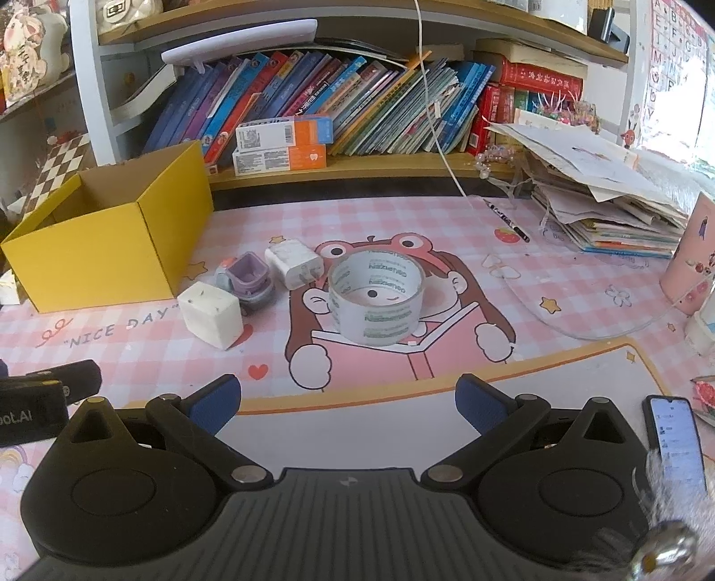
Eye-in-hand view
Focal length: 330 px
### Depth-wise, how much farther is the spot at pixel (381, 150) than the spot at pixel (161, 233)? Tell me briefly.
Estimated 9.3 inches.

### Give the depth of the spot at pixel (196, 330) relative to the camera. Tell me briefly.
Depth: 11.0 inches.

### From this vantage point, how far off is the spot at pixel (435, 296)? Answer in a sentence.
The spot at pixel (435, 296) sits about 12.8 inches away.

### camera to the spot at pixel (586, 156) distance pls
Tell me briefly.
About 14.4 inches.

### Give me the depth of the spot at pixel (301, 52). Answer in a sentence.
Its depth is about 16.6 inches.

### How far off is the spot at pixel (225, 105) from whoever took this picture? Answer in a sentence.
The spot at pixel (225, 105) sits about 17.9 inches away.

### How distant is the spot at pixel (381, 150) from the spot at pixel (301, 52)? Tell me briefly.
Looks like 8.6 inches.

